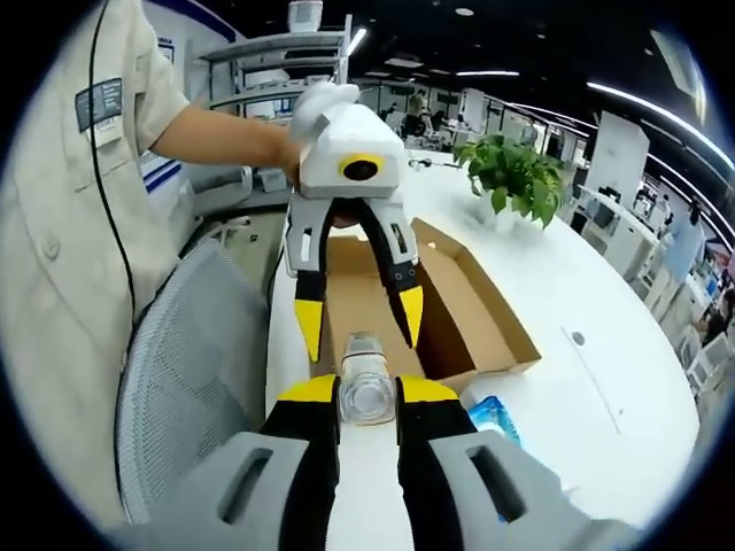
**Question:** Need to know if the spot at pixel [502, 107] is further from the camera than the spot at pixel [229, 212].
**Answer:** yes

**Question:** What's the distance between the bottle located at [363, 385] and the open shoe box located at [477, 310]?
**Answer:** 325mm

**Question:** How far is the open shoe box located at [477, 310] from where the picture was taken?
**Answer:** 373mm

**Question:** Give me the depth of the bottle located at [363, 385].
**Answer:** 104mm

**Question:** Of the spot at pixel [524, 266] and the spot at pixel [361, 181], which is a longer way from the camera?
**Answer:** the spot at pixel [524, 266]

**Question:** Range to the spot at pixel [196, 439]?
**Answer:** 176mm

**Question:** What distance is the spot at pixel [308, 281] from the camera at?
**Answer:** 174mm

